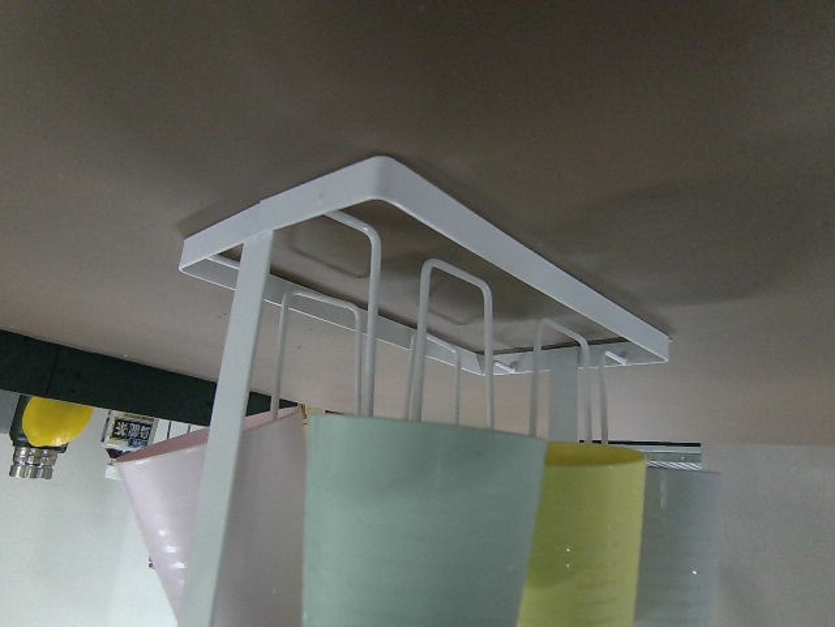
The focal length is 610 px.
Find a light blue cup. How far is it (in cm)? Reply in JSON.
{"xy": [422, 508], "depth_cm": 15.3}
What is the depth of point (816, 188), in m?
0.181
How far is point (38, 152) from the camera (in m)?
0.206
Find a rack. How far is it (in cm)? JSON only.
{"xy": [384, 179], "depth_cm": 18.3}
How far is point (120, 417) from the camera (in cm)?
78.2
